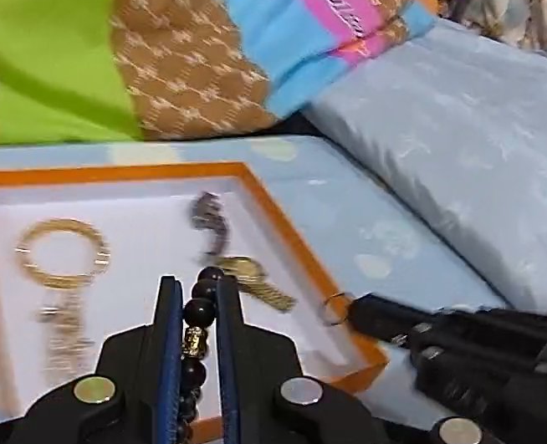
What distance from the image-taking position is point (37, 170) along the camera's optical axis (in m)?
0.329

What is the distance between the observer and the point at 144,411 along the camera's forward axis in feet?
0.249

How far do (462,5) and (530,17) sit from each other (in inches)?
7.13

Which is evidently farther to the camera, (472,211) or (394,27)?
(394,27)

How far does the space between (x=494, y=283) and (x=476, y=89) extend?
0.416 m

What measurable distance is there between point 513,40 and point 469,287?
3.129 ft

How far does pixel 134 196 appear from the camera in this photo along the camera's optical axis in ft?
1.252

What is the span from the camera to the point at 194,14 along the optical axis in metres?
0.512

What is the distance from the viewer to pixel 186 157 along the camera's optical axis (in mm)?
445

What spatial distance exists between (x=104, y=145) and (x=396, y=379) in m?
0.296

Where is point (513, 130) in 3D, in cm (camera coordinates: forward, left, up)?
(65.8, -34.0, 11.7)

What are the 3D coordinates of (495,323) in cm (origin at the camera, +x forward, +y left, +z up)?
(24.0, -11.2, -5.3)

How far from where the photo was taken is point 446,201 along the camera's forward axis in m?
0.464

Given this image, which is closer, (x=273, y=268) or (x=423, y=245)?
(x=273, y=268)

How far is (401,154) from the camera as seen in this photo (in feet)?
1.650

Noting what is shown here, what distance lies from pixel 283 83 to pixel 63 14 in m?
0.240

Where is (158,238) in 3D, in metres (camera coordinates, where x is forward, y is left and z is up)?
(0.361, 0.081, -0.013)

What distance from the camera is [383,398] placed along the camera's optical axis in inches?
12.28

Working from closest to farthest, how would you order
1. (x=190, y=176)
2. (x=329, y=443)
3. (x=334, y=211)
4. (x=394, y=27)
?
(x=329, y=443)
(x=190, y=176)
(x=334, y=211)
(x=394, y=27)

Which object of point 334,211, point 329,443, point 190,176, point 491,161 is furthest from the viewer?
point 491,161

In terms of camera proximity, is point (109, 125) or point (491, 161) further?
point (491, 161)

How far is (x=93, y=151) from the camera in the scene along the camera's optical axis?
40.4 centimetres
